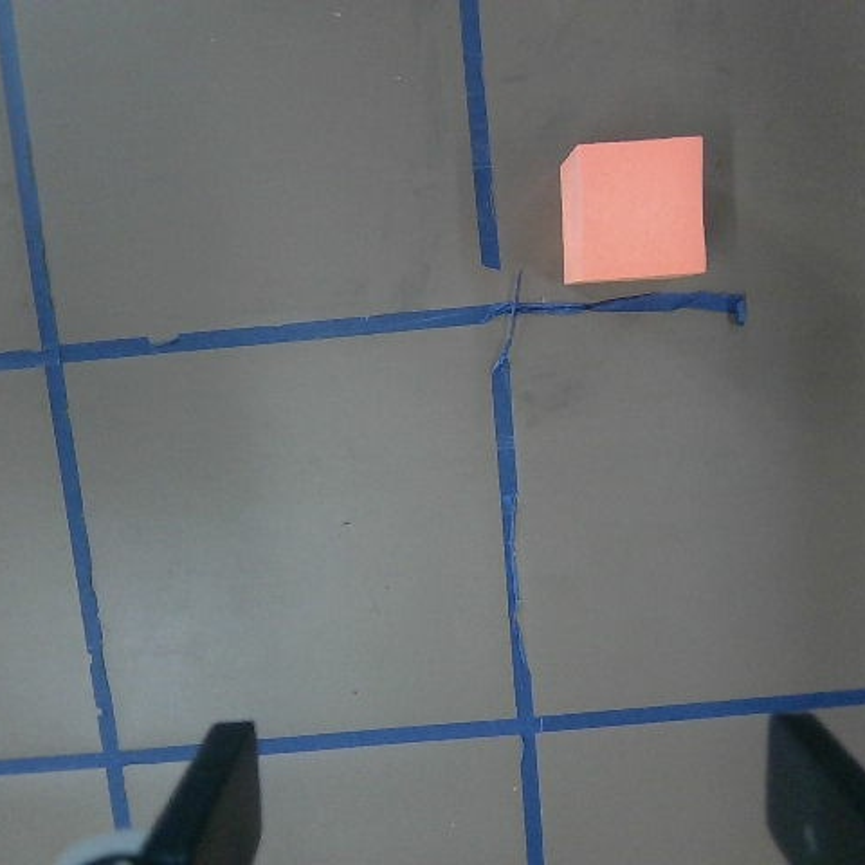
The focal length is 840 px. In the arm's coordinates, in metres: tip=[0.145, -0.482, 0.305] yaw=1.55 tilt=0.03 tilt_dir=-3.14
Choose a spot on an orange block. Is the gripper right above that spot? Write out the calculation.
Orange block: pixel (631, 193)
Spot straight below the gripper: (472, 497)
Offset right in the image ≈ 0.076 m
Offset up in the image ≈ 0.152 m
Image right, in the arm's axes = (cos(yaw), sin(yaw)) = (cos(1.55), sin(1.55)) = (0.021, 1.000)
Image up, in the arm's axes = (-sin(yaw), cos(yaw)) = (-1.000, 0.021)
Move = offset right * image right + offset up * image up = 0.076 * (0.021, 1.000) + 0.152 * (-1.000, 0.021) = (-0.150, 0.079) m
Target = tip + move = (0.145, -0.482) + (-0.150, 0.079) = (-0.005, -0.403) m
Distance to move = sqrt((-0.150)^2 + 0.079^2) = 0.170 m
Lined up (within 0.02 m)? 0.170 >= 0.02, so no
